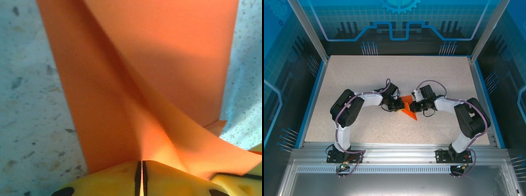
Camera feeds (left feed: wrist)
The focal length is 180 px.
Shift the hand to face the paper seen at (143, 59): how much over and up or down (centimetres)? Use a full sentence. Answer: Depth aside, aligning with the paper seen at (143, 59) needs a move of 0.1 cm right and 5.5 cm up.
